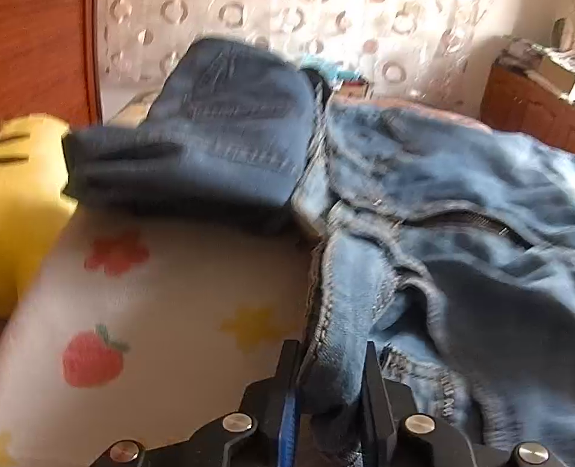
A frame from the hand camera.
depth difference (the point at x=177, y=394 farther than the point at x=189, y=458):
3.2 inches
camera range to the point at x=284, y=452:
2.7 inches
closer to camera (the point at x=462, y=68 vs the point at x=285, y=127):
the point at x=285, y=127
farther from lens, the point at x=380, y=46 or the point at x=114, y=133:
the point at x=380, y=46
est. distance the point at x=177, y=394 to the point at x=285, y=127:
7.2 inches
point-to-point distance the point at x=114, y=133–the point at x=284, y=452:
8.2 inches
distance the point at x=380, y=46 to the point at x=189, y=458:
85.0 inches
